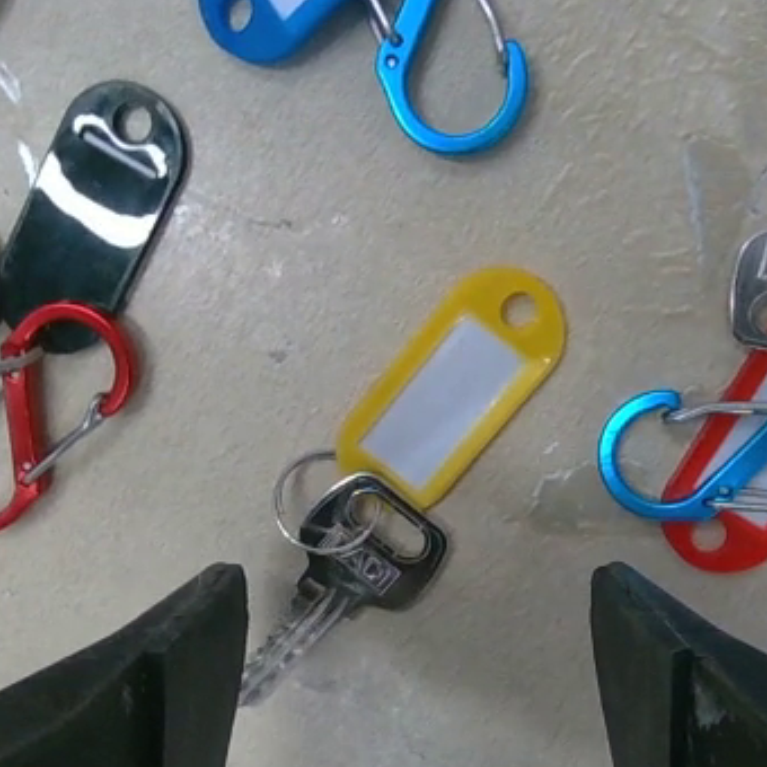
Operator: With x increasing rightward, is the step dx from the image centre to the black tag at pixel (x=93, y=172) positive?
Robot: No.
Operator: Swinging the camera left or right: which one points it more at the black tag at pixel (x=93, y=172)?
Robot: Left.
